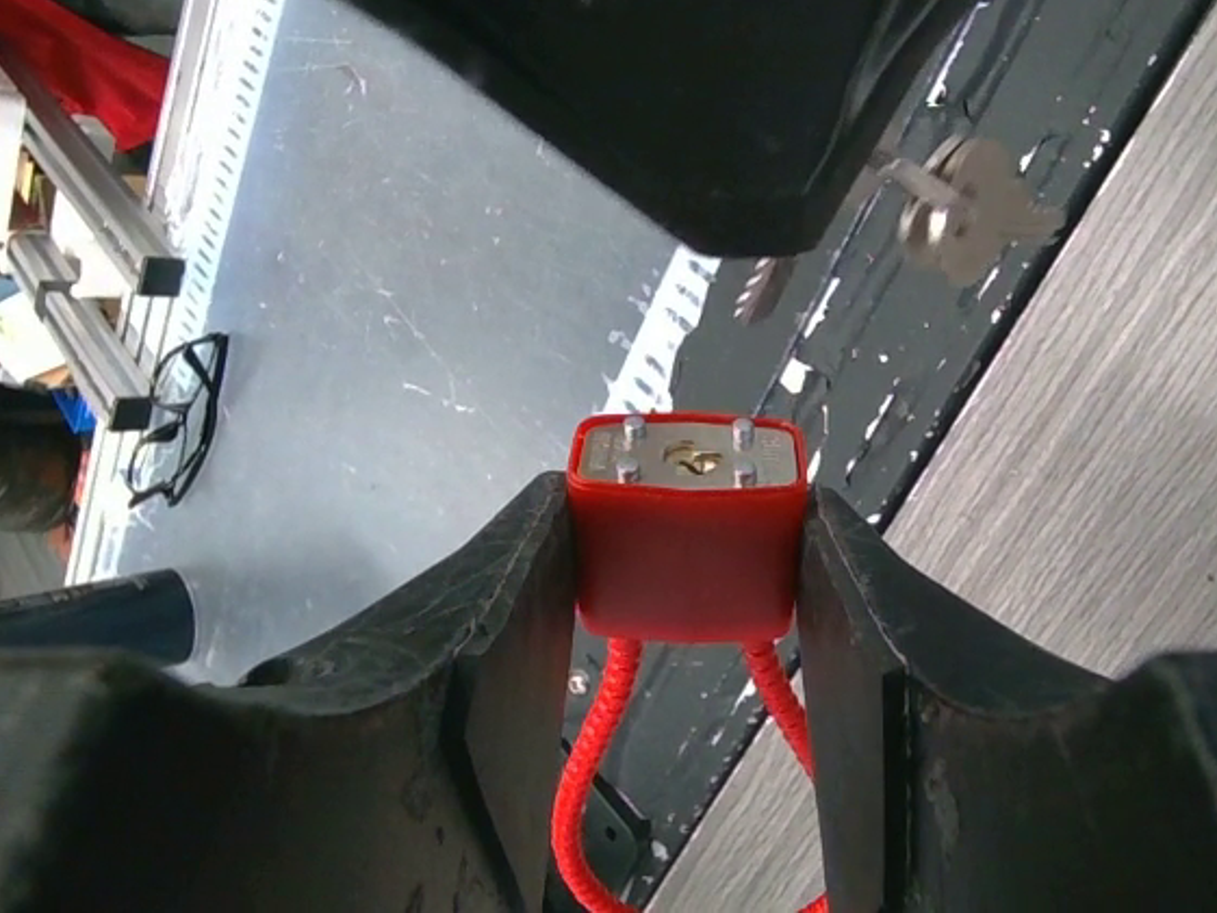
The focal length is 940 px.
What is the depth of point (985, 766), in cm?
4.9
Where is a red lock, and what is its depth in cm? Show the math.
Position in the image: (686, 480)
Edges: (687, 413), (687, 643)
Span in the image = 643 − 413 = 230 px
True span ≈ 3.4 cm
Distance from the camera = focal length × true span ÷ span in the image = 940 × 3.4 ÷ 230 = 13.9 cm
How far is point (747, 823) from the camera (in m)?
0.37
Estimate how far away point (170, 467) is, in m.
0.64
